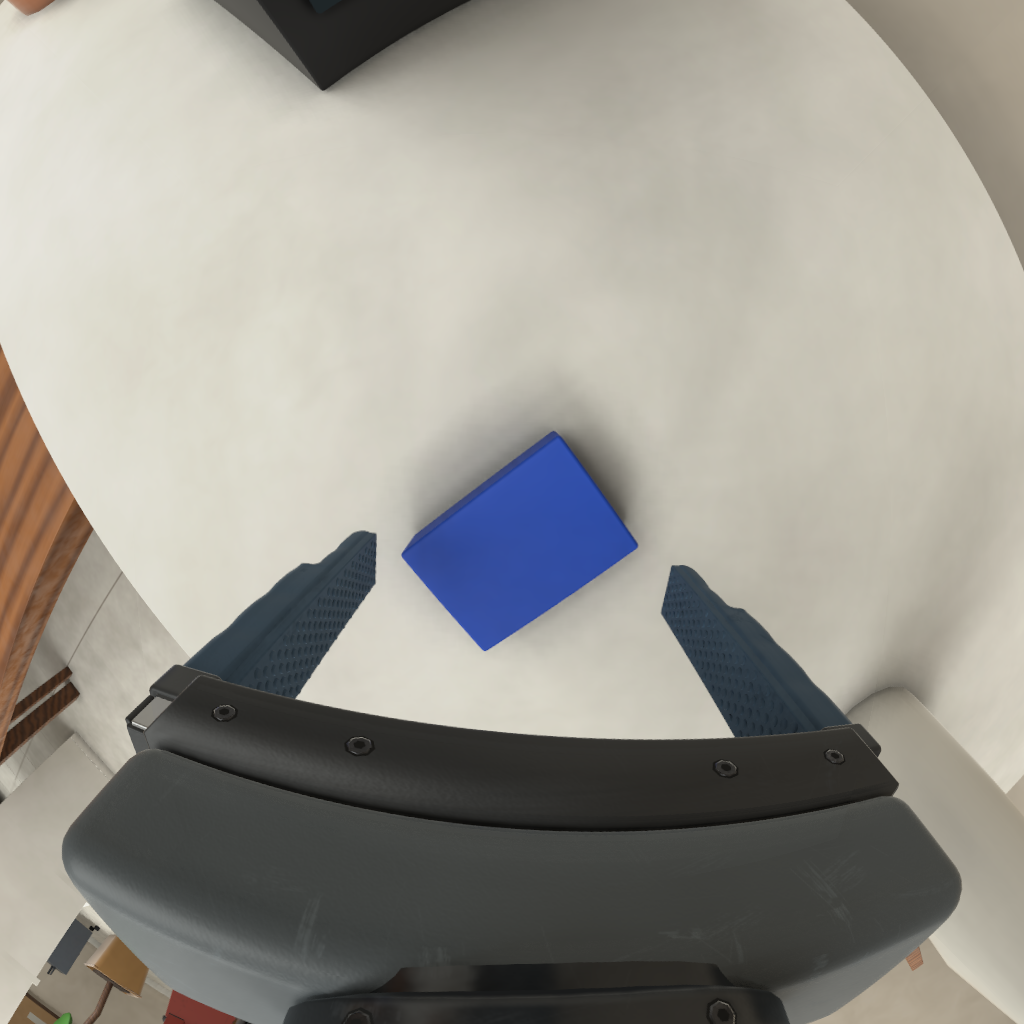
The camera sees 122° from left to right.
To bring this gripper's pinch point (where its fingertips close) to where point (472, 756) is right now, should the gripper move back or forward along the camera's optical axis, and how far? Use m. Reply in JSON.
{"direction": "back", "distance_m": 0.140}

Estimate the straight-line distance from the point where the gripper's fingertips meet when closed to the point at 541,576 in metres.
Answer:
0.036

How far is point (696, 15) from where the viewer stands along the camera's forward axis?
0.185 m

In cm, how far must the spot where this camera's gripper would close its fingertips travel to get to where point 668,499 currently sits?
10.9

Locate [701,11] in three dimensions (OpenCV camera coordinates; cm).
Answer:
(13.1, -34.5, 18.3)

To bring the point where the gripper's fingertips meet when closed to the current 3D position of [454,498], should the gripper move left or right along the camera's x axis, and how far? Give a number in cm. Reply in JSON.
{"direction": "left", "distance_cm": 3.7}

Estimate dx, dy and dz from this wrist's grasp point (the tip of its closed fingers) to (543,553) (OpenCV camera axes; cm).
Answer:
(1.1, -0.7, 3.1)

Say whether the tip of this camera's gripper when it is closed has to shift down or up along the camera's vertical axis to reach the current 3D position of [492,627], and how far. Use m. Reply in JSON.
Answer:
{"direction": "down", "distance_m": 0.033}

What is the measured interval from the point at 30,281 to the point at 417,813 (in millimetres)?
488

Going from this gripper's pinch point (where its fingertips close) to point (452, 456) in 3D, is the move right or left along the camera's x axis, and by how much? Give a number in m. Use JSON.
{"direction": "left", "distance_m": 0.037}

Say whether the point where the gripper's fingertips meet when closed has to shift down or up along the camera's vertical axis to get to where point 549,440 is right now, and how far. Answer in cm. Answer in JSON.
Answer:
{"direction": "up", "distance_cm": 6.2}

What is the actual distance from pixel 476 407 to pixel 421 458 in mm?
41

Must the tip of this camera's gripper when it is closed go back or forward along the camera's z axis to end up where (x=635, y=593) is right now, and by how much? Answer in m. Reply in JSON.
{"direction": "forward", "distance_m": 0.074}

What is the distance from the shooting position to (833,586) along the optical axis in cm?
27.9

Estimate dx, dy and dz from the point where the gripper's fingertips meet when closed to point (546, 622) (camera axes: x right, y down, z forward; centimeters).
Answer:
(1.6, 3.9, 7.9)

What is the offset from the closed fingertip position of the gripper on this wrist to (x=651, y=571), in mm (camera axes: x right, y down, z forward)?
(78, 8, 70)

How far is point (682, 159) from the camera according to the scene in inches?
8.56

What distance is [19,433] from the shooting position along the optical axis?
38.4cm

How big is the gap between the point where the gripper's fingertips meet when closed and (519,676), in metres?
0.117

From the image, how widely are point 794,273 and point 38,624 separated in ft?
3.502
